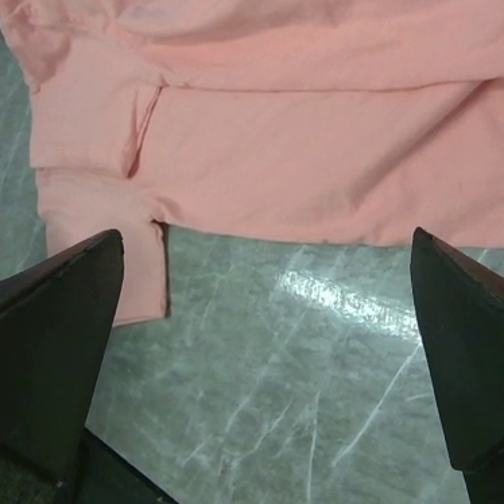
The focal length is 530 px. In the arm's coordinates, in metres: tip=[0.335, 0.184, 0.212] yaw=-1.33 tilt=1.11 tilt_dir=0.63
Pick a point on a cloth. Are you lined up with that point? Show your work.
Cloth: at (453, 46)
Where the gripper would land if lowered straight down: (487, 238)
Offset right in the picture ≈ -0.013 m
Offset up in the picture ≈ 0.114 m
Picture right, in the arm's axes = (cos(yaw), sin(yaw)) = (cos(-1.33), sin(-1.33)) = (0.238, -0.971)
Picture up, in the arm's axes = (-sin(yaw), cos(yaw)) = (0.971, 0.238)
Move = offset right × picture right + offset up × picture up = -0.013 × (0.238, -0.971) + 0.114 × (0.971, 0.238) = (0.108, 0.040) m
Target = tip + move = (0.335, 0.184) + (0.108, 0.040) = (0.443, 0.224) m
Length of the move = √(0.108² + 0.040²) = 0.115 m
Lined up (within 0.02 m)? 0.115 ≥ 0.02, so no
